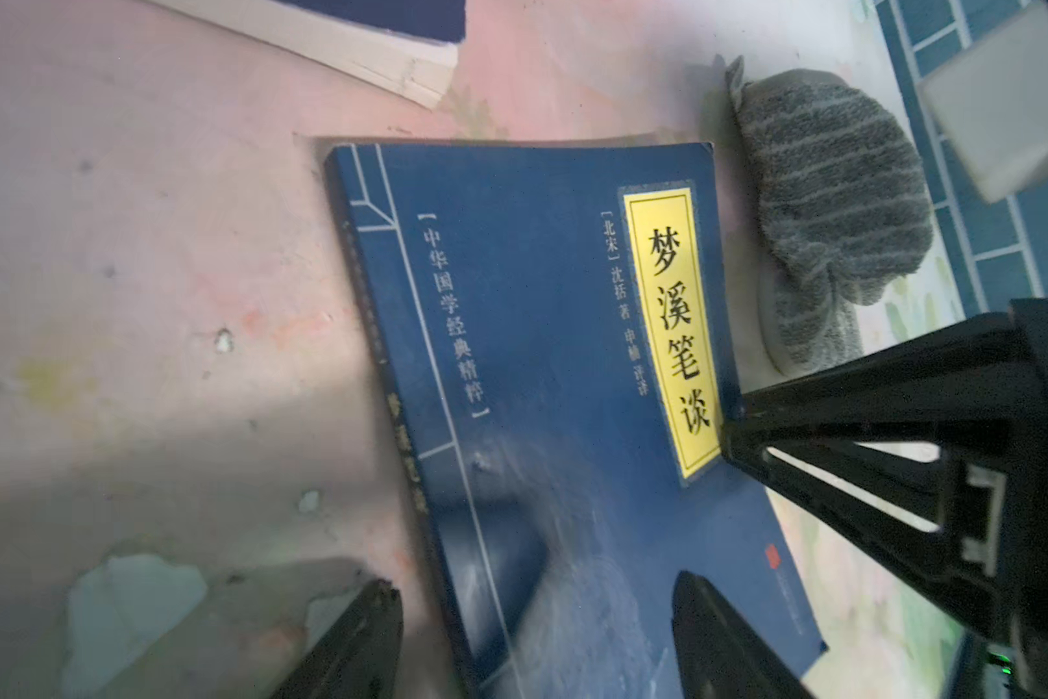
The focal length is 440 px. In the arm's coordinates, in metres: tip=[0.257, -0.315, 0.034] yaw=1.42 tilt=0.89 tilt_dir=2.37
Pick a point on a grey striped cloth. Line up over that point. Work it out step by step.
Grey striped cloth: pixel (832, 156)
Spot straight below the gripper: (508, 570)
Error right in the picture ≈ 0.144 m
Error up in the picture ≈ 0.140 m
Picture right, in the arm's axes = (cos(yaw), sin(yaw)) = (cos(1.42), sin(1.42)) = (0.150, 0.989)
Picture up, in the arm's axes = (-sin(yaw), cos(yaw)) = (-0.989, 0.150)
Move = error right * picture right + error up * picture up = 0.144 * (0.150, 0.989) + 0.140 * (-0.989, 0.150) = (-0.117, 0.163) m
Goal = tip + move = (0.257, -0.315) + (-0.117, 0.163) = (0.140, -0.152) m
Length of the move = sqrt((-0.117)^2 + 0.163^2) = 0.201 m
Lined up before the move (within 0.02 m)? 0.201 >= 0.02, so no
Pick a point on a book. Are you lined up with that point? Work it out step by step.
Book: pixel (534, 262)
Spot straight below the gripper: (508, 570)
Error right in the picture ≈ 0.005 m
Error up in the picture ≈ 0.073 m
Picture right, in the arm's axes = (cos(yaw), sin(yaw)) = (cos(1.42), sin(1.42)) = (0.150, 0.989)
Picture up, in the arm's axes = (-sin(yaw), cos(yaw)) = (-0.989, 0.150)
Move = error right * picture right + error up * picture up = 0.005 * (0.150, 0.989) + 0.073 * (-0.989, 0.150) = (-0.071, 0.016) m
Goal = tip + move = (0.257, -0.315) + (-0.071, 0.016) = (0.186, -0.299) m
Length of the move = sqrt((-0.071)^2 + 0.016^2) = 0.073 m
Lined up (within 0.02 m)? 0.073 >= 0.02, so no
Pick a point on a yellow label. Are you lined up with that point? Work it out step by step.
Yellow label: pixel (660, 216)
Spot straight below the gripper: (508, 570)
Error right in the picture ≈ 0.056 m
Error up in the picture ≈ 0.099 m
Picture right, in the arm's axes = (cos(yaw), sin(yaw)) = (cos(1.42), sin(1.42)) = (0.150, 0.989)
Picture up, in the arm's axes = (-sin(yaw), cos(yaw)) = (-0.989, 0.150)
Move = error right * picture right + error up * picture up = 0.056 * (0.150, 0.989) + 0.099 * (-0.989, 0.150) = (-0.090, 0.070) m
Goal = tip + move = (0.257, -0.315) + (-0.090, 0.070) = (0.167, -0.245) m
Length of the move = sqrt((-0.090)^2 + 0.070^2) = 0.114 m
Lined up (within 0.02 m)? 0.114 >= 0.02, so no
